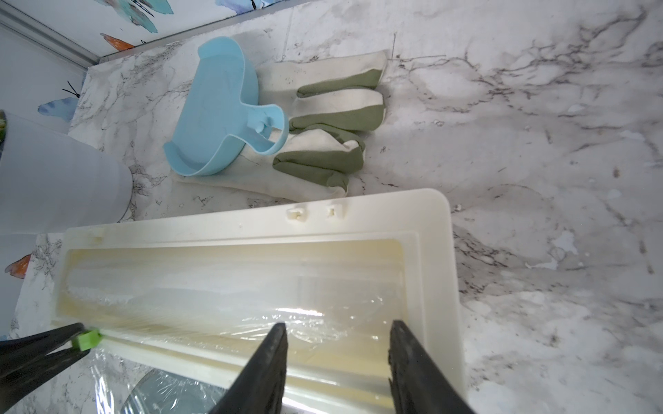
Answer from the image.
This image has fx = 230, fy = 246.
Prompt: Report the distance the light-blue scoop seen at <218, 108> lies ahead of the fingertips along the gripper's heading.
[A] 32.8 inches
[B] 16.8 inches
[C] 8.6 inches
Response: [C]

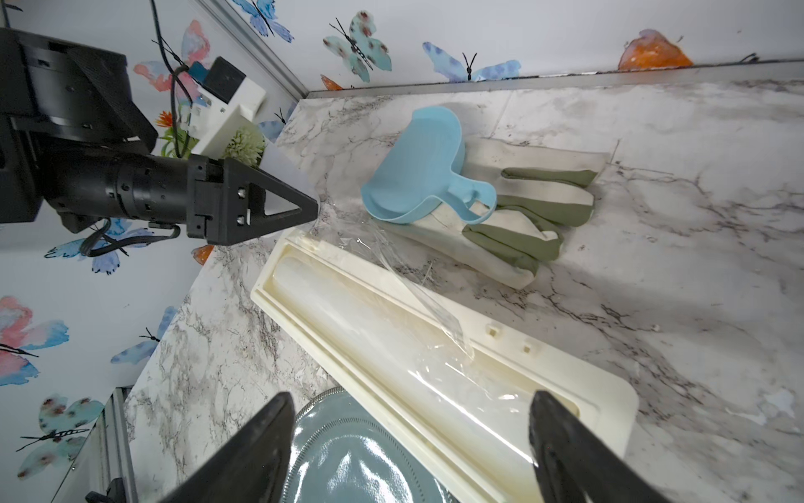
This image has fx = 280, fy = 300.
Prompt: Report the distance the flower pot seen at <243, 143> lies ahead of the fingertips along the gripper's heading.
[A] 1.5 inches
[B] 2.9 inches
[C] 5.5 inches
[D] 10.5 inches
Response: [D]

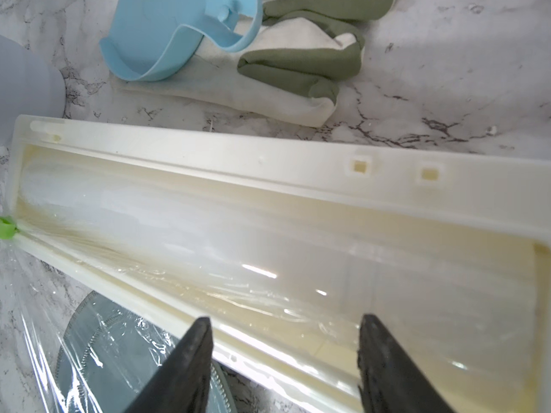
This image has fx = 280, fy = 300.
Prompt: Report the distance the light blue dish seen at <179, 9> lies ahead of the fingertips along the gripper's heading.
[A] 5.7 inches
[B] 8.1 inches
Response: [B]

